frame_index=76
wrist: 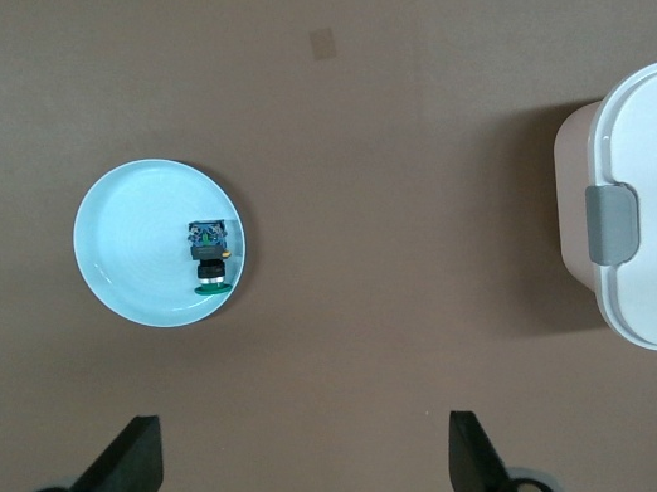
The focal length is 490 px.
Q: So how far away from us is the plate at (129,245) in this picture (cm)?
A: From the lens, the plate at (129,245) is about 54.3 cm away.
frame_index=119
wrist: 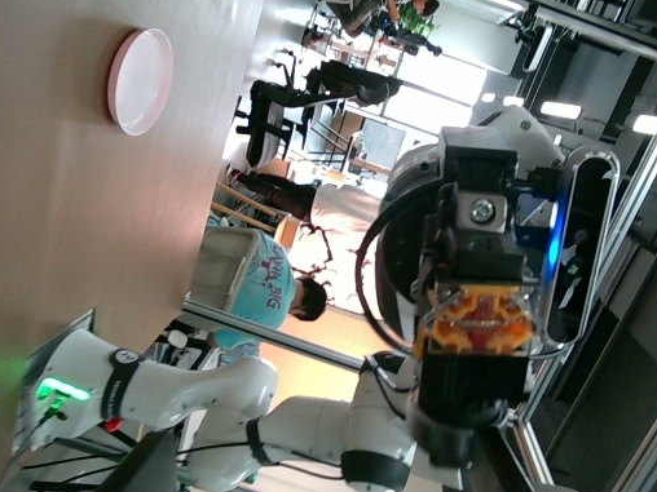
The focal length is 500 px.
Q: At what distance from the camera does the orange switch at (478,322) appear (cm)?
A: From the lens, the orange switch at (478,322) is about 13.1 cm away.
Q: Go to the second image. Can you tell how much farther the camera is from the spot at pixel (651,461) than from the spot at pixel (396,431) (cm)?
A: Subtracting the depth of the spot at pixel (396,431) from that of the spot at pixel (651,461) gives 17.0 cm.
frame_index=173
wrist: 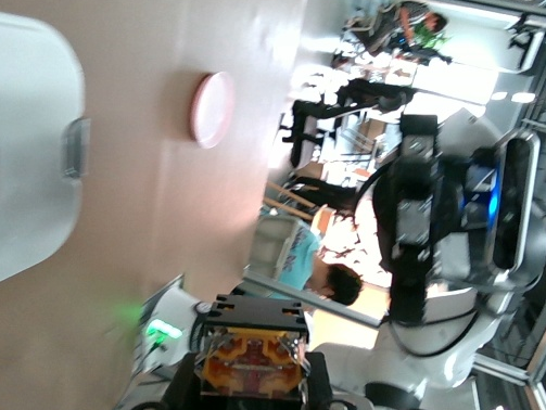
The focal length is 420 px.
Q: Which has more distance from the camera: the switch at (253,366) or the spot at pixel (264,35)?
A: Out of the spot at pixel (264,35) and the switch at (253,366), the one further from the camera is the spot at pixel (264,35).
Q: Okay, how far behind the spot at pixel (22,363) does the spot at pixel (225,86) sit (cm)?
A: The additional distance from the camera to the spot at pixel (225,86), beyond the spot at pixel (22,363), is 36.6 cm.
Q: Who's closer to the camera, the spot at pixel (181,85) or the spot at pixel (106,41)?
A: Comparing the spot at pixel (181,85) and the spot at pixel (106,41), the smaller distance from the camera belongs to the spot at pixel (106,41).
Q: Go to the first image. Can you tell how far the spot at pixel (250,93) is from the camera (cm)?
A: The spot at pixel (250,93) is at a depth of 50.7 cm.
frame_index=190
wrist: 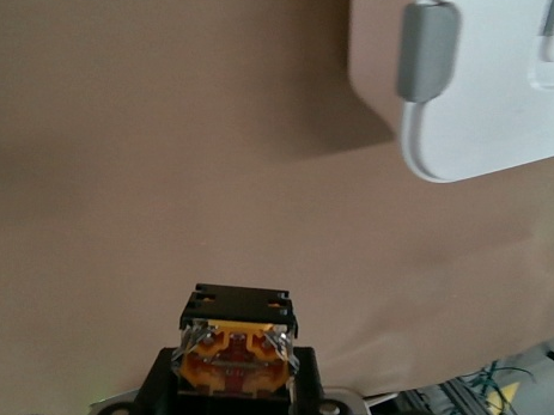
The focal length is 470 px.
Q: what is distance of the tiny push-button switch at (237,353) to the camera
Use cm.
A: The range from the camera to the tiny push-button switch at (237,353) is 13.6 cm.
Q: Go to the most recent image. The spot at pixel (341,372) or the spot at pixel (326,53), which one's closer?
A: Weighing the spot at pixel (326,53) against the spot at pixel (341,372) for camera distance, the nearer is the spot at pixel (326,53).
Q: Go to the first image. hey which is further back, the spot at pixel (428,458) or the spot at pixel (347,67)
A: Comparing the spot at pixel (428,458) with the spot at pixel (347,67), the object at greater depth is the spot at pixel (428,458).
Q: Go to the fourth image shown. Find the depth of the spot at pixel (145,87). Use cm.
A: The spot at pixel (145,87) lies at roughly 40.1 cm from the camera.
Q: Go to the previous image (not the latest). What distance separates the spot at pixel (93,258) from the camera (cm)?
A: As far as I can tell, the spot at pixel (93,258) is 75.8 cm from the camera.
